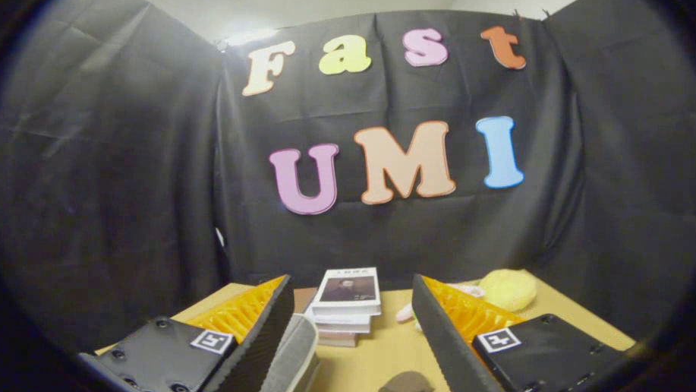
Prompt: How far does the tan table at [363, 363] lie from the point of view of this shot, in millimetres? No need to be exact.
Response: 431 millimetres

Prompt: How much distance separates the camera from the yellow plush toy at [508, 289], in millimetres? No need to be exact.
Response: 509 millimetres

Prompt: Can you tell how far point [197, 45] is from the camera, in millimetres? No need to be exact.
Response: 904 millimetres

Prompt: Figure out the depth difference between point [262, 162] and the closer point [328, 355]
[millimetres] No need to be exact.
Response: 610 millimetres

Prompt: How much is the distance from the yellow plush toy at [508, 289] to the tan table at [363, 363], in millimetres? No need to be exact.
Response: 419 millimetres

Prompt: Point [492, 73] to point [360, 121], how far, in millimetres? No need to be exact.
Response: 640 millimetres

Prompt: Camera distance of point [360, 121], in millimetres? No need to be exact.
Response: 968 millimetres

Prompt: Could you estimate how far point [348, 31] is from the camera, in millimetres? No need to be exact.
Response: 942 millimetres

